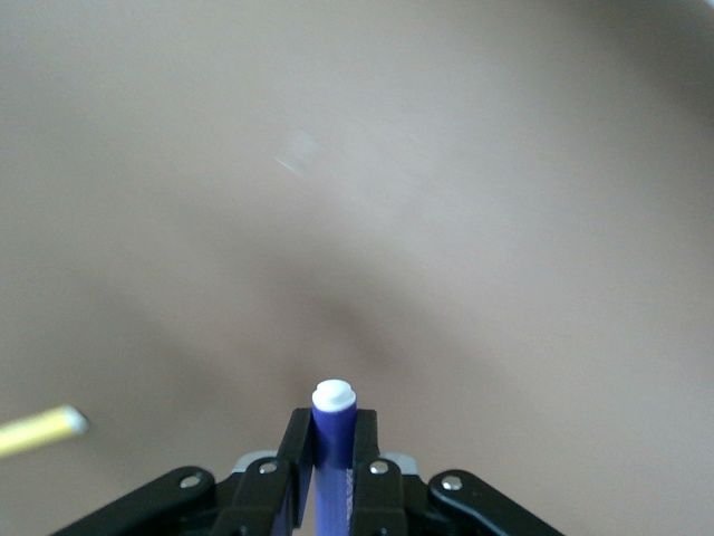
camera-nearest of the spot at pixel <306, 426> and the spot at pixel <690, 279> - The spot at pixel <306, 426>.
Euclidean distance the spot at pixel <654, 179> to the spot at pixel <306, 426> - 32cm.
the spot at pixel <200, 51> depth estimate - 33cm.
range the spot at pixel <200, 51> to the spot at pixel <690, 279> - 42cm.
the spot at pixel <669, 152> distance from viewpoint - 32cm.
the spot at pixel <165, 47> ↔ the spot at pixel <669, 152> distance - 39cm.
